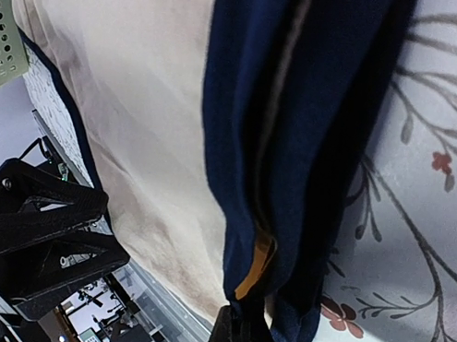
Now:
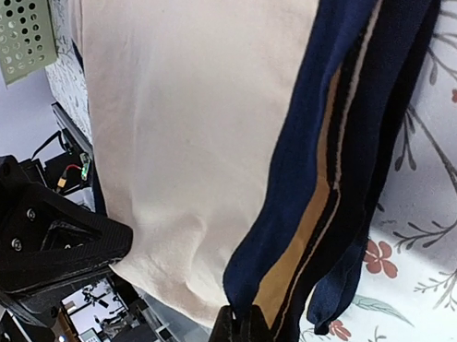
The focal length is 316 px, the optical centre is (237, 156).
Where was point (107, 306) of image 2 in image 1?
[102, 306]
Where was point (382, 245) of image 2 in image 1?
[345, 308]
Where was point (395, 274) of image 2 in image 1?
[361, 335]
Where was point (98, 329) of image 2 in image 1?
[96, 328]
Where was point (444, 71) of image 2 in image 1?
[423, 126]
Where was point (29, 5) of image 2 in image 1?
out of view
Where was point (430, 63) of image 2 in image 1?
[402, 112]
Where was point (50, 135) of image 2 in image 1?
[32, 141]
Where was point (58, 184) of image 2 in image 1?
hidden
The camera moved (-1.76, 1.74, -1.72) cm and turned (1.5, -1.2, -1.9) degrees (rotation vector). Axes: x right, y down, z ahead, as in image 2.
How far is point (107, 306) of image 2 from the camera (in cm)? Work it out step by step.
Same point in image 1: (102, 306)
Lens distortion: too large to triangulate
Estimated depth ≈ 335.5 cm
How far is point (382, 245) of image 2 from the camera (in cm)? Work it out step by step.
Same point in image 1: (345, 308)
Lens distortion: too large to triangulate
Estimated depth ≈ 9.7 cm
